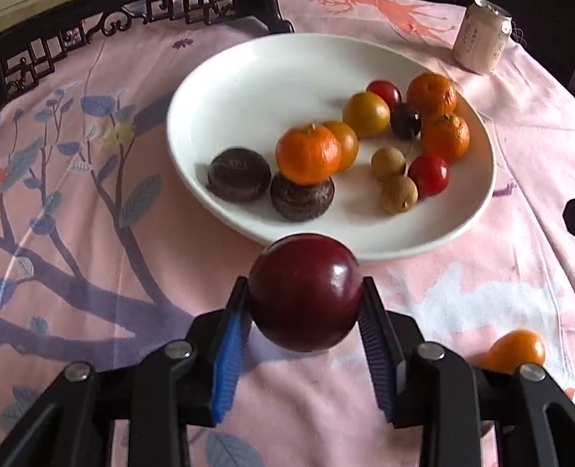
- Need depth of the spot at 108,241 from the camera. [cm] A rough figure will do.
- 21 cm.
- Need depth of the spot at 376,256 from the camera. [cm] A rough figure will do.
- 18 cm.
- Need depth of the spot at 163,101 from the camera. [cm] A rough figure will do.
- 28 cm.
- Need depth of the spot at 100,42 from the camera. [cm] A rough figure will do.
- 36 cm.
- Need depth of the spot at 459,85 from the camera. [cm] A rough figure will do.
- 34 cm.
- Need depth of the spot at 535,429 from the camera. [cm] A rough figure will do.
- 5 cm.
